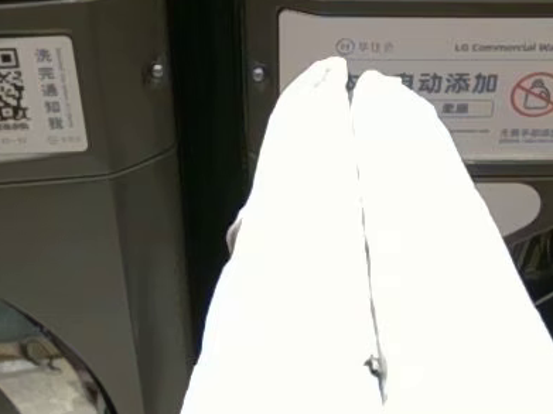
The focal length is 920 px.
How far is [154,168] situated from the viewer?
25.43 inches

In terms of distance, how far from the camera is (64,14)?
1.779ft

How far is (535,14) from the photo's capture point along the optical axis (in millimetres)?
543

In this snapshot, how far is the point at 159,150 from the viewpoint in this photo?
0.64 meters

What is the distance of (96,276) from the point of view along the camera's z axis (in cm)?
68.7

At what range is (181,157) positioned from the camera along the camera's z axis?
2.194ft

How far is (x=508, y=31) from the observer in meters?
0.55

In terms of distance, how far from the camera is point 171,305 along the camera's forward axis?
73.9 cm

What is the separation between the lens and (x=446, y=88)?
0.58 meters
